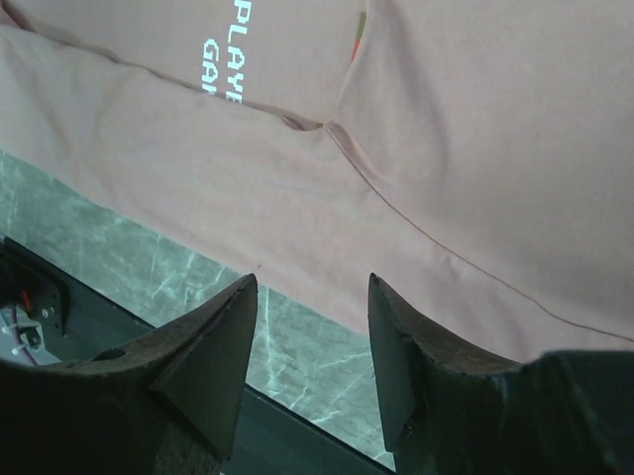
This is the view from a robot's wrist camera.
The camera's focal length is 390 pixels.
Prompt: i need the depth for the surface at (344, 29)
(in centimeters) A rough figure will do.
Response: 21 cm.

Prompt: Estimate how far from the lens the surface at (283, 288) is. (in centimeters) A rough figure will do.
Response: 28 cm.

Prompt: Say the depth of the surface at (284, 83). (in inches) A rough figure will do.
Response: 9 in.

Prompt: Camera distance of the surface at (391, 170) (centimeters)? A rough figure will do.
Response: 22 cm.

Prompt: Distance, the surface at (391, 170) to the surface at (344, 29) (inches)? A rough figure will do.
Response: 3 in.

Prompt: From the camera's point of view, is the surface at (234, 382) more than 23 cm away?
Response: No.

